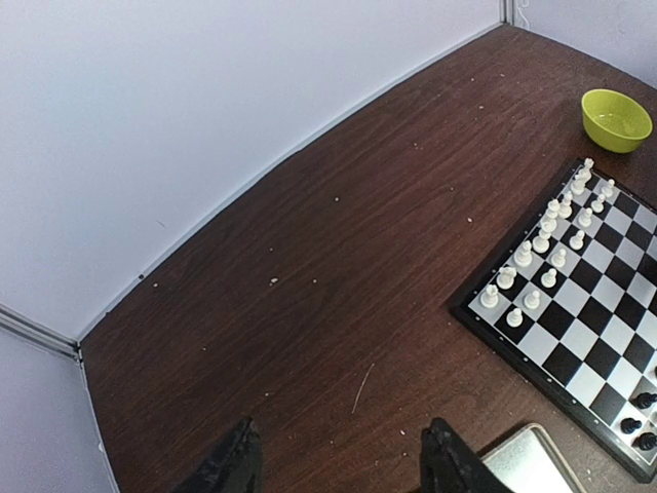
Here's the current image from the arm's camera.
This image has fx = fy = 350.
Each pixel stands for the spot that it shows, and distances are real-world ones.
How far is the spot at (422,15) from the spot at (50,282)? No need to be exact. Roughly 80 cm
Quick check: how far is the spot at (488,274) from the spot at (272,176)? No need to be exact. Roughly 36 cm
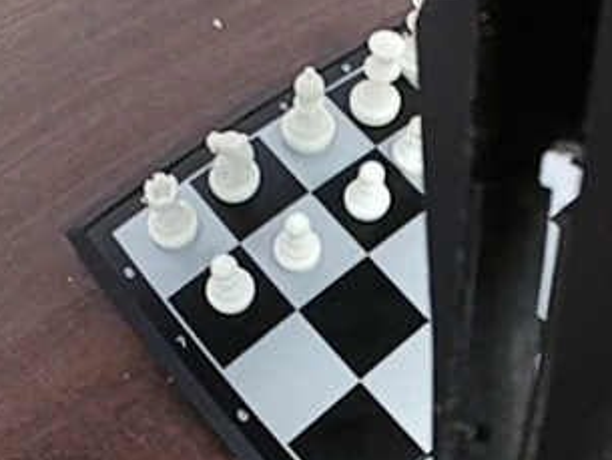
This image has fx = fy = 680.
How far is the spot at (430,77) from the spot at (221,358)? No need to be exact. Roughly 15 cm
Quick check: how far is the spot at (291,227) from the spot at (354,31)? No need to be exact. Roughly 13 cm
